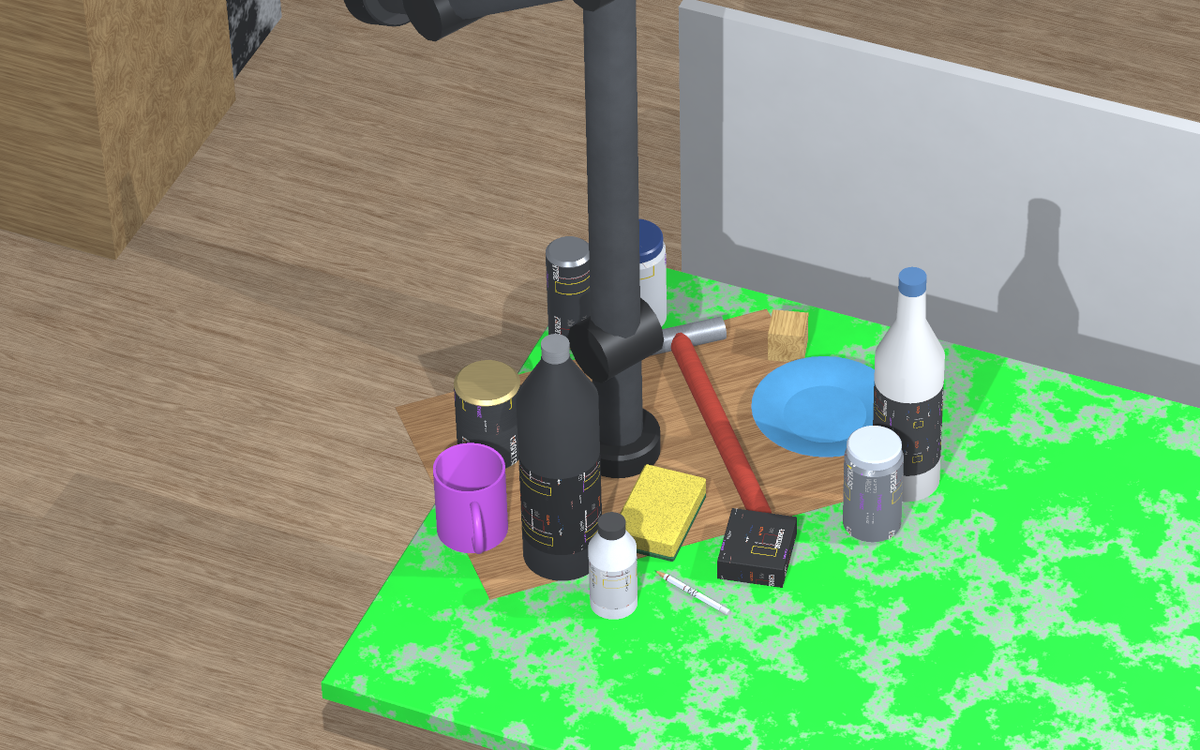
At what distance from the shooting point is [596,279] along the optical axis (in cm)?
485.4

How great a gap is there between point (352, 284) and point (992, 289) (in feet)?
3.579

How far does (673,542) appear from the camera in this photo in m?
4.909

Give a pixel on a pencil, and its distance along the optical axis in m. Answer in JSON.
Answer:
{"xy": [694, 592], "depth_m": 4.883}

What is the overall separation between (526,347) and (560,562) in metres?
1.253

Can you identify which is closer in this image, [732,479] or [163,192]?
[732,479]

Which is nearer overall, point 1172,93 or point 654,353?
point 654,353

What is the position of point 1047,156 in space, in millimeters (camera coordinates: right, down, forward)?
(530, -259, 5326)

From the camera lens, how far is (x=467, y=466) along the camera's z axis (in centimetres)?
495.7

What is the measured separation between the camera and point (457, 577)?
491.7cm

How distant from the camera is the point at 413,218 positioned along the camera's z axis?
6.317 meters

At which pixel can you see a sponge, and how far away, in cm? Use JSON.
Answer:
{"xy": [663, 510], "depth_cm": 494.4}

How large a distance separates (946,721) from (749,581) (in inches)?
11.39

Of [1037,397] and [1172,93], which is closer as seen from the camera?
[1037,397]

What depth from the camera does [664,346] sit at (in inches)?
203.05

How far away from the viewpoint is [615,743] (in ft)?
15.525

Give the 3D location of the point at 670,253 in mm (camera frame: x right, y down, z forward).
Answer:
(98, -169, 6252)

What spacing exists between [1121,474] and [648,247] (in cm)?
59.5

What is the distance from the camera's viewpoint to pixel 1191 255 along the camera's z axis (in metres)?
5.337
